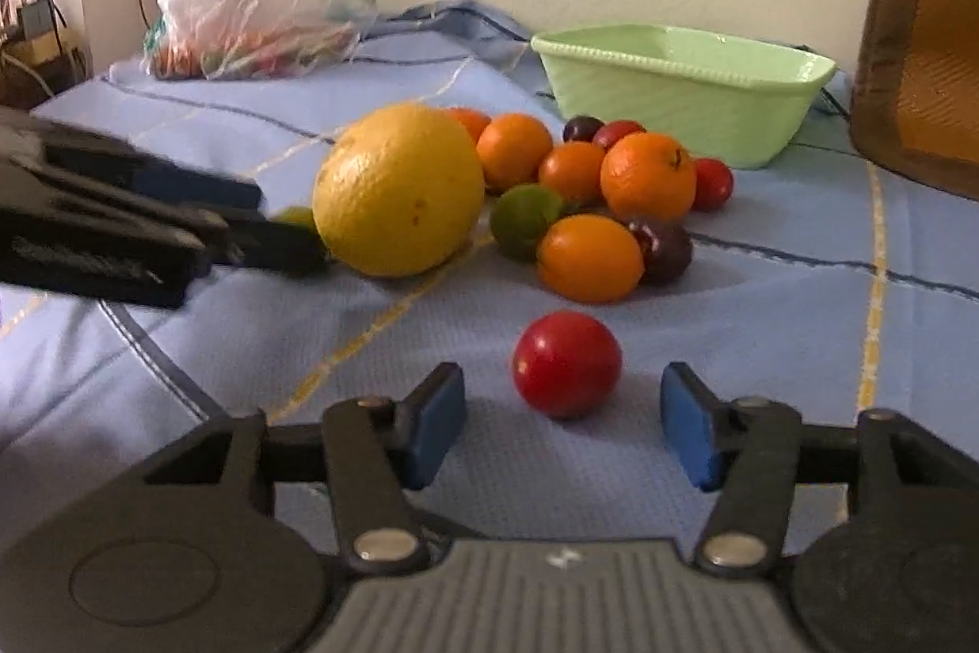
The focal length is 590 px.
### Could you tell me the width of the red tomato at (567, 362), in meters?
0.028

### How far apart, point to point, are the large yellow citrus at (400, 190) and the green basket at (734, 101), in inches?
7.2

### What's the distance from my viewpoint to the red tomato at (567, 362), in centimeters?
15.1

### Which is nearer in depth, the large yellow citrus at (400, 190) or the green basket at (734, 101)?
large yellow citrus

